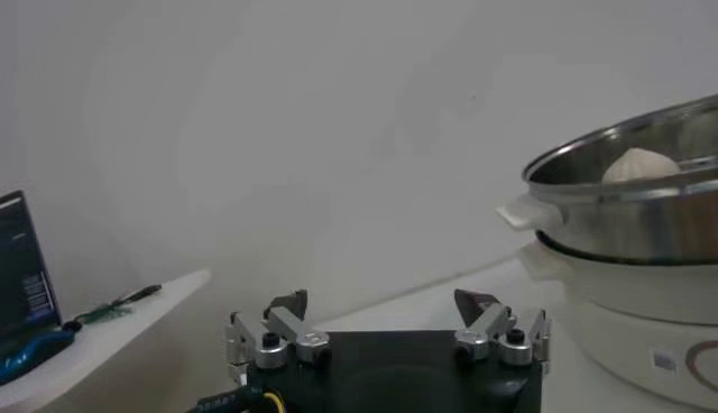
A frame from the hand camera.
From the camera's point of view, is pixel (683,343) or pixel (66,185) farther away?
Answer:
pixel (66,185)
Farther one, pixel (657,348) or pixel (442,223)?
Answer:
pixel (442,223)
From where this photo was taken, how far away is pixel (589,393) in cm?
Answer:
about 37.6 cm
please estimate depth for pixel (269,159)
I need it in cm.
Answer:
about 73.3 cm
